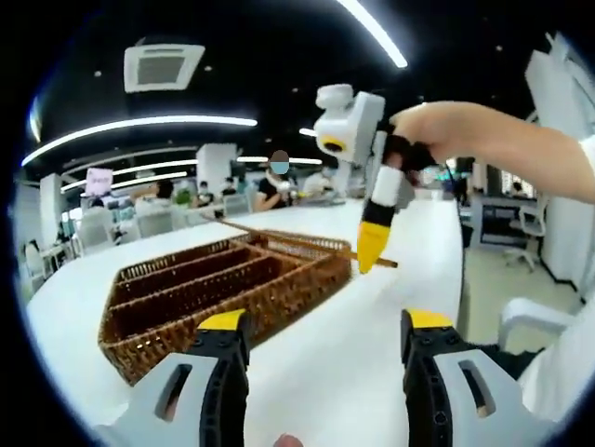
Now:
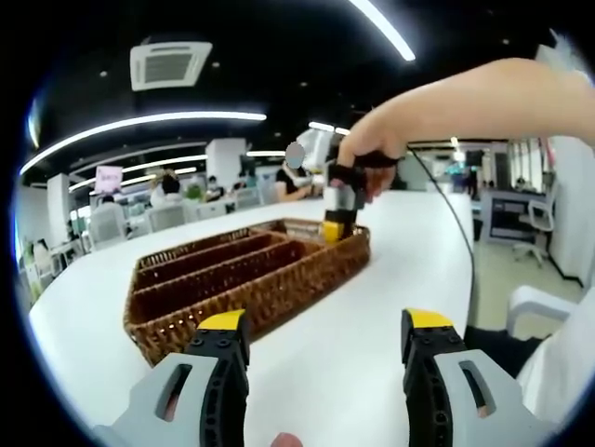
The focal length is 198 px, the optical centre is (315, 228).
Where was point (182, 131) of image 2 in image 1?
[173, 135]
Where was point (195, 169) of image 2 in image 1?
[186, 173]
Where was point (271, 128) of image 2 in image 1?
[262, 133]
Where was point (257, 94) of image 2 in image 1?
[249, 99]
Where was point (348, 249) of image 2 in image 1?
[327, 266]
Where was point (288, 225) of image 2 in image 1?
[270, 237]
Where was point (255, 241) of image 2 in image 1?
[231, 256]
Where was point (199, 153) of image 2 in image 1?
[190, 157]
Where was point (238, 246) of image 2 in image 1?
[215, 260]
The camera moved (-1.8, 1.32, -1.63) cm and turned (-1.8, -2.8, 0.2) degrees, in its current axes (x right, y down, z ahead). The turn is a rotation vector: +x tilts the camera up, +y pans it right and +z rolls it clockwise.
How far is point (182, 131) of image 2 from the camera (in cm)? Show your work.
Same point in image 1: (173, 135)
Lens distortion: too large to triangulate
Depth ≈ 313.5 cm
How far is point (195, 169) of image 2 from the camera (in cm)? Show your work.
Same point in image 1: (186, 173)
Lens distortion: too large to triangulate
Depth ≈ 387.5 cm
